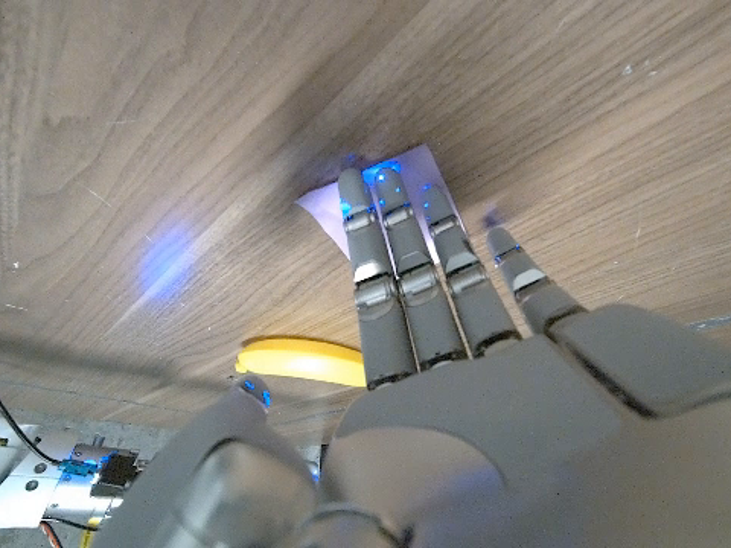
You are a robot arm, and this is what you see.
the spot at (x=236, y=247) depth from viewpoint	0.233 metres
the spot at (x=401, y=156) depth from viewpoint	0.162 metres
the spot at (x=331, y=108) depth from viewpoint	0.147 metres
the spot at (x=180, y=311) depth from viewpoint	0.315 metres
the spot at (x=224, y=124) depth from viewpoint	0.158 metres
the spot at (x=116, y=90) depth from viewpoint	0.150 metres
